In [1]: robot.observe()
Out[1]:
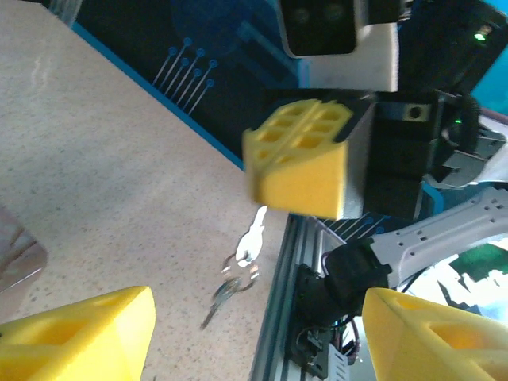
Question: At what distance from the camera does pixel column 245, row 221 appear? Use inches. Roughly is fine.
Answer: That's 22 inches.

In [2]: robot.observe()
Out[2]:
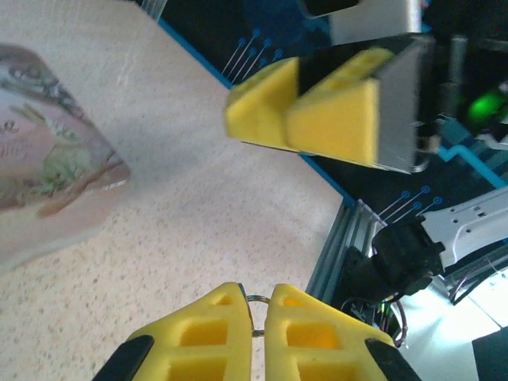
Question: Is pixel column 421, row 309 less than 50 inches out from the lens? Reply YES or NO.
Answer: YES.

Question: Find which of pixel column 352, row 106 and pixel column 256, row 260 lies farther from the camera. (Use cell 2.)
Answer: Pixel column 256, row 260 is further.

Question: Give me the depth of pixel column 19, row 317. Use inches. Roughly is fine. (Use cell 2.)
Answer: Depth: 9 inches.

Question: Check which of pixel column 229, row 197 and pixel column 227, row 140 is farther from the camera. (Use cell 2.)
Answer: The more distant is pixel column 227, row 140.

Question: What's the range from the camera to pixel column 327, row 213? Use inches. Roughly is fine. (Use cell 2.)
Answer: Roughly 25 inches.

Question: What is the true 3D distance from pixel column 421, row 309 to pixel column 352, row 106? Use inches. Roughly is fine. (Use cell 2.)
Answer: Somewhere around 24 inches.

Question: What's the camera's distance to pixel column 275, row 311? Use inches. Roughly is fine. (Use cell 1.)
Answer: It's 18 inches away.

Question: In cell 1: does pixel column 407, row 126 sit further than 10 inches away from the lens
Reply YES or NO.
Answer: NO.

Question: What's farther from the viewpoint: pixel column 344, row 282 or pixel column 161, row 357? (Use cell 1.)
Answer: Pixel column 344, row 282 is the more distant one.

